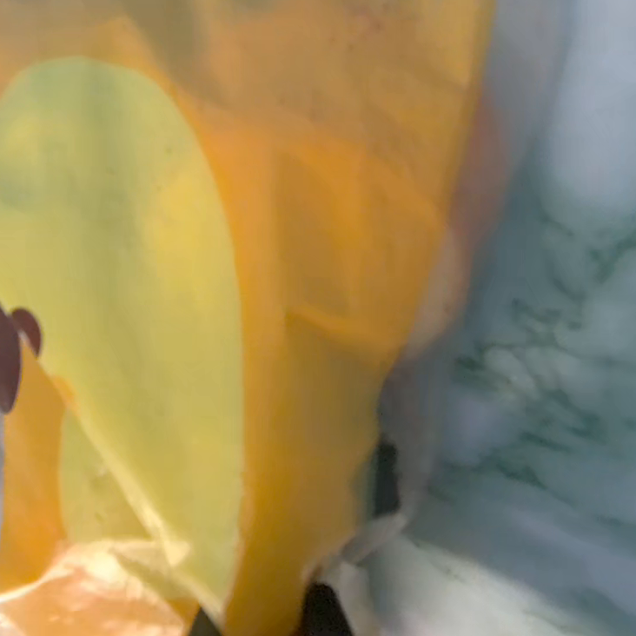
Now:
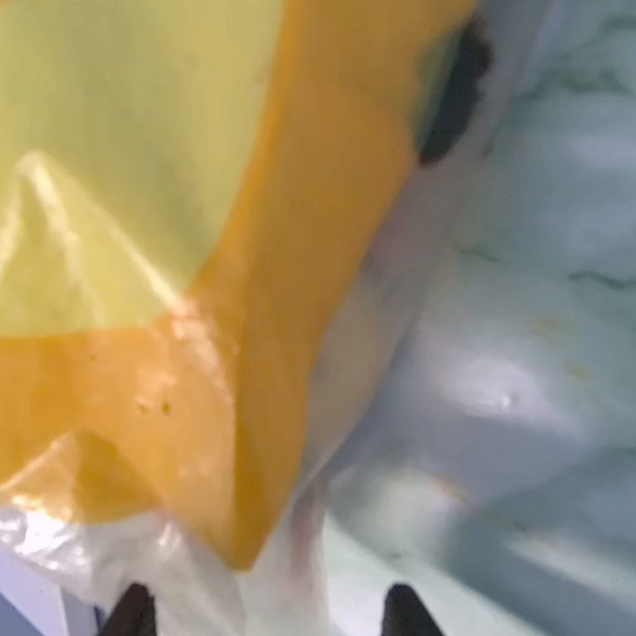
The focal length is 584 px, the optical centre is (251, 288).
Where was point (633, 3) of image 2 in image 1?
[540, 427]
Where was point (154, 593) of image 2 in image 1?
moved
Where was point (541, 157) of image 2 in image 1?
[488, 517]
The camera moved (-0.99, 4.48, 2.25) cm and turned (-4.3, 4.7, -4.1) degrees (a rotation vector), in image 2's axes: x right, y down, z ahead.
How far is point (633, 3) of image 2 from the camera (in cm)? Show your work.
Same point in image 1: (540, 427)
Lens distortion: small, but non-square pixels can throw off triangulation
Depth by eye ≈ 6.6 cm
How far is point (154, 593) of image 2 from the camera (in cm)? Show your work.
Same point in image 1: it moved, so can't triangulate
Depth by eye ≈ 8.9 cm
